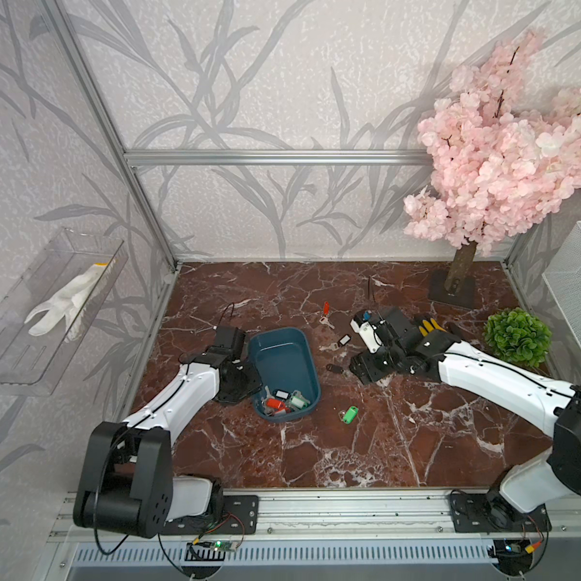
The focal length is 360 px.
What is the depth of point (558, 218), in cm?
103.8
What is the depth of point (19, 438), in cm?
66.4
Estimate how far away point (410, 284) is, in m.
1.17
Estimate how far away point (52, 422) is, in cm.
74.1
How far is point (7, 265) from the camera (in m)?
0.64
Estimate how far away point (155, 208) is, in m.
1.09
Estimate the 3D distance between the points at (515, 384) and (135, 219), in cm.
105.9
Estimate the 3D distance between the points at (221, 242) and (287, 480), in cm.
77.4
